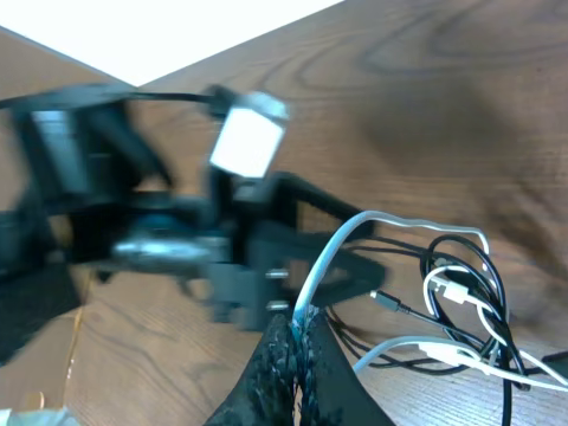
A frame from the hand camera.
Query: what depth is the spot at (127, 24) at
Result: 71.0 centimetres
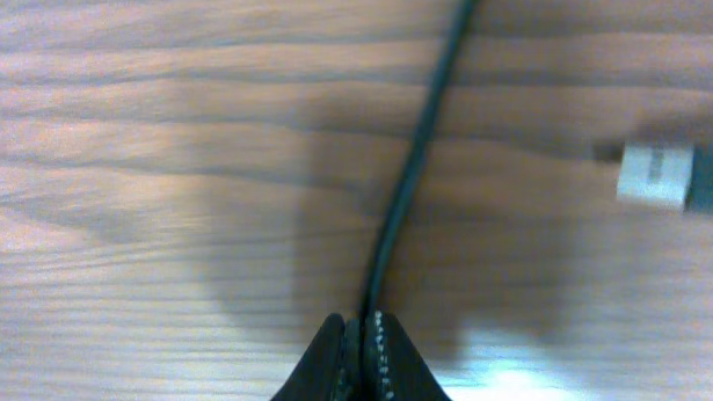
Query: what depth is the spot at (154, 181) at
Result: 10.9 centimetres
